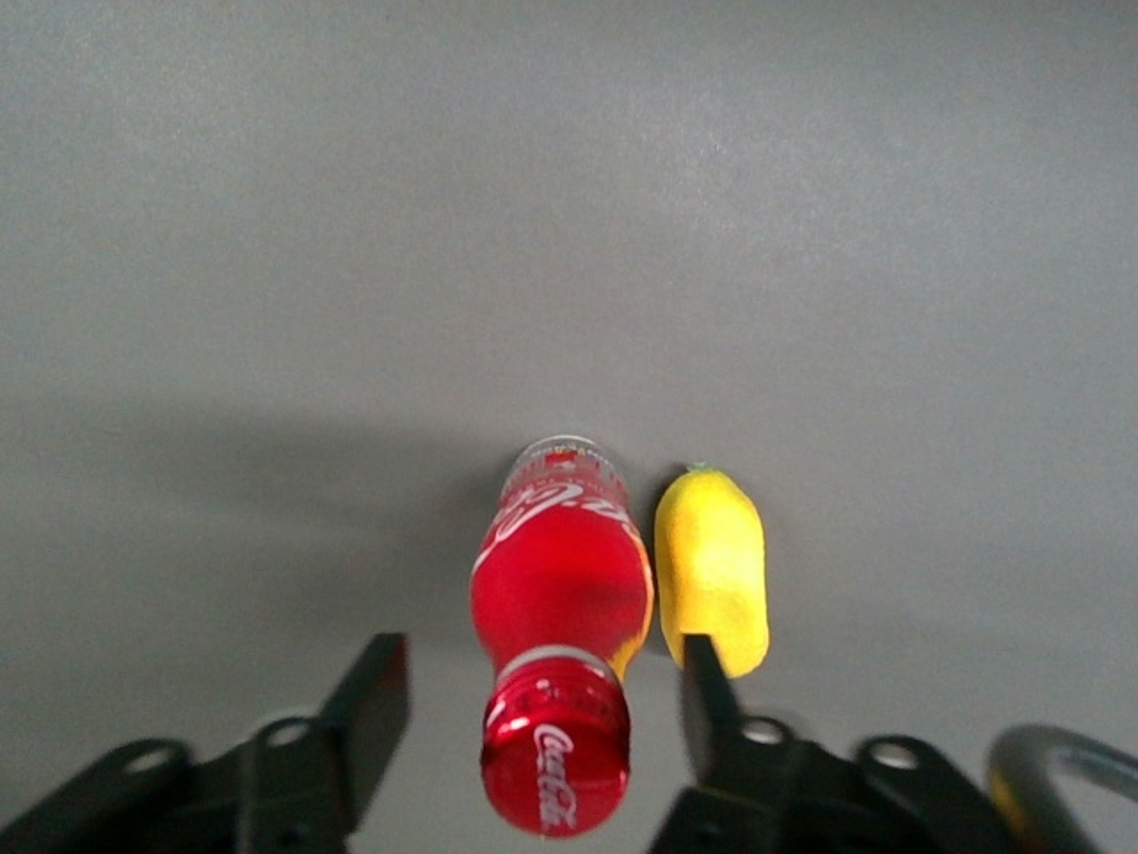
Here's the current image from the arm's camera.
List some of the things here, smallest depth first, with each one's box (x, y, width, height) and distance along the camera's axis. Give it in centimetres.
1. red coca-cola bottle: [471, 436, 182, 400]; 16.3 cm
2. yellow mango: [654, 468, 116, 210]; 25.1 cm

